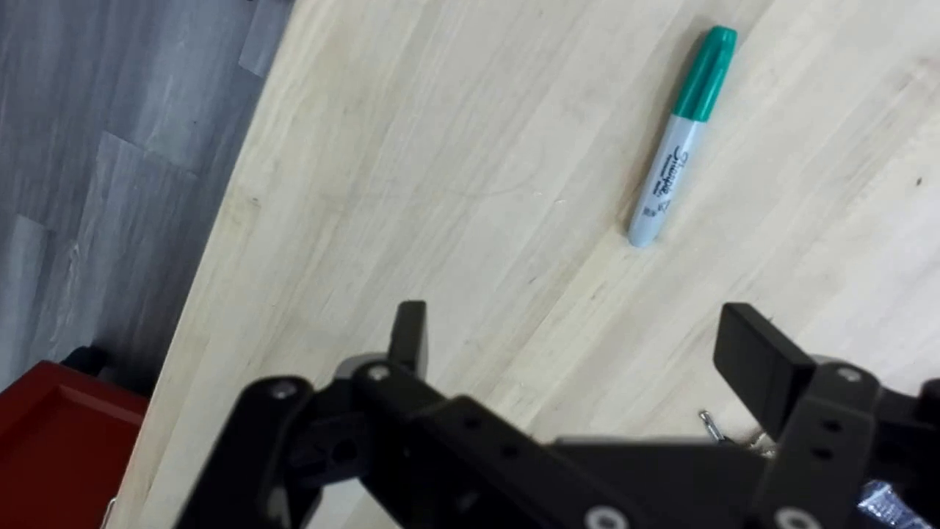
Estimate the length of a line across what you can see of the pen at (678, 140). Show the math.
True size ≈ 13.4 cm
Edges: (634, 245), (726, 28)
Size in pixels = √((726 − 634)² + (245 − 28)²) = 236 px
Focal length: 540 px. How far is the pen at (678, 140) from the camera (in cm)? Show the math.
Depth = focal length × true size / size in pixels = 540 × 13.4 / 236 = 30.7 cm
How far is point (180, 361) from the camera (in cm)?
42.5
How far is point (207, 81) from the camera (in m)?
1.26
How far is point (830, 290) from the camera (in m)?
0.38
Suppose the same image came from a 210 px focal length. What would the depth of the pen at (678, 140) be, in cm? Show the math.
Depth = focal length × true size / size in pixels = 210 × 13.4 / 236 = 11.9 cm
